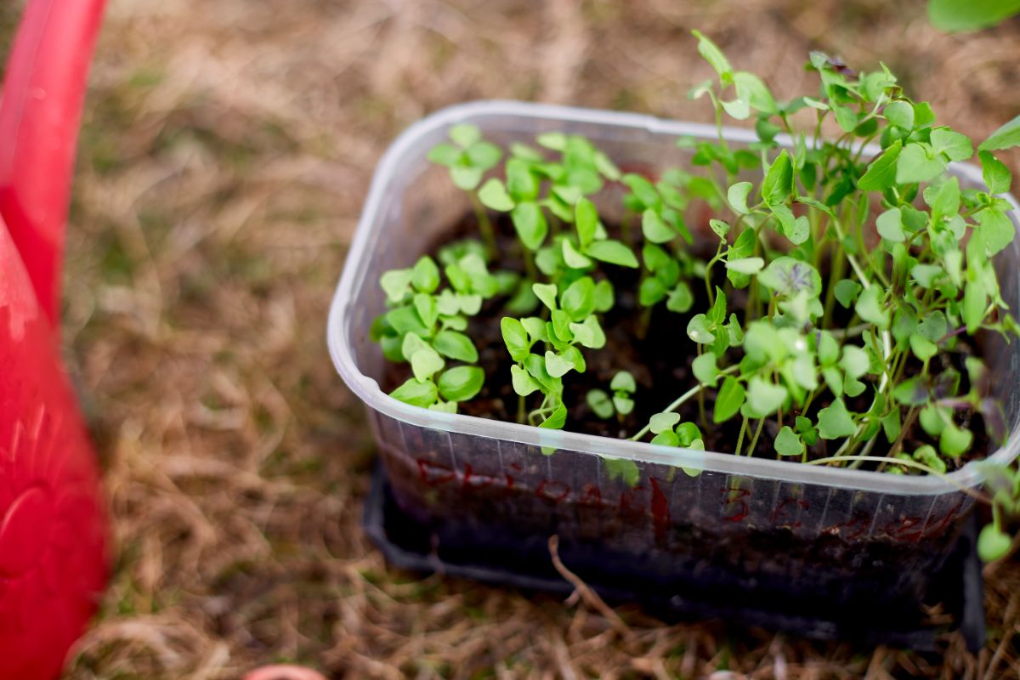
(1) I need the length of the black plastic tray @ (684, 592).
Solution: 6.5 in.
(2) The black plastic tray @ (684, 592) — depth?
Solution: 14.9 in.
